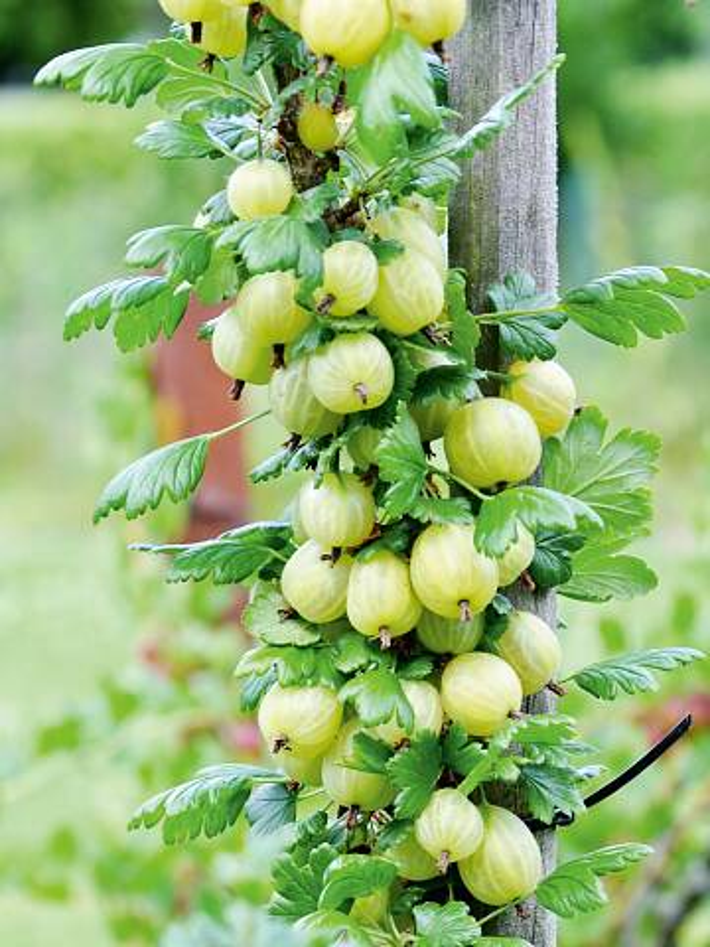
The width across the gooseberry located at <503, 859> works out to 2 cm.
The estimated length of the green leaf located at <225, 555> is 4 cm.
